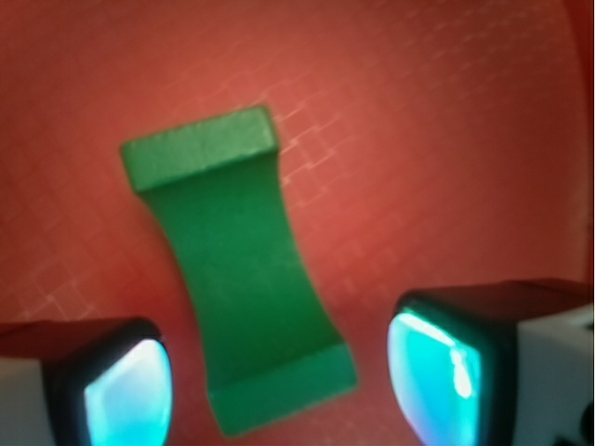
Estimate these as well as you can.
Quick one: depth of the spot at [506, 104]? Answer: 108 millimeters
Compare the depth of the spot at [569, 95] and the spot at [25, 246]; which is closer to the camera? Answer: the spot at [25, 246]
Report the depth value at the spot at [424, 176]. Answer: 100 millimeters
